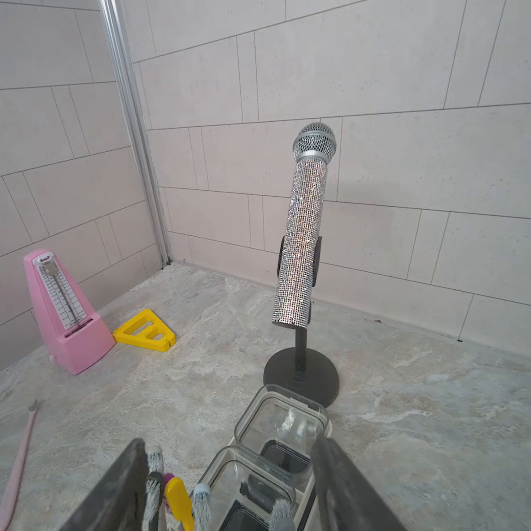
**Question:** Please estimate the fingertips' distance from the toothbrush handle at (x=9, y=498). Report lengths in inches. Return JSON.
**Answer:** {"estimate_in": 17.7}

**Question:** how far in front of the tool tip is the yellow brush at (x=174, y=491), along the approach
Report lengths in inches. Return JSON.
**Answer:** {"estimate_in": 1.8}

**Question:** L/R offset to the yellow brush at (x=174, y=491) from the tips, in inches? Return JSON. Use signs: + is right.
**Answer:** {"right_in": -1.4}

